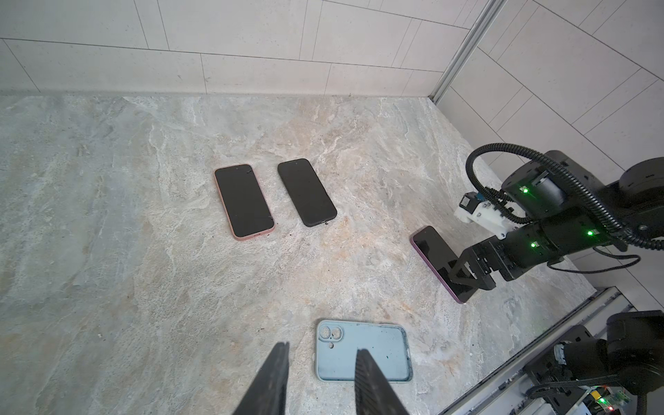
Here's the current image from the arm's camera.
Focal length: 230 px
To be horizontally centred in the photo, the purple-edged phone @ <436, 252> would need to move left.
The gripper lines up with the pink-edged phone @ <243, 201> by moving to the left.
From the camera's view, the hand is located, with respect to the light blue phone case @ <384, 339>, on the left.
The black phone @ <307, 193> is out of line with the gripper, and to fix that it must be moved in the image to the right.
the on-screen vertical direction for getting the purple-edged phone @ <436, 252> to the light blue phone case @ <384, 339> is down
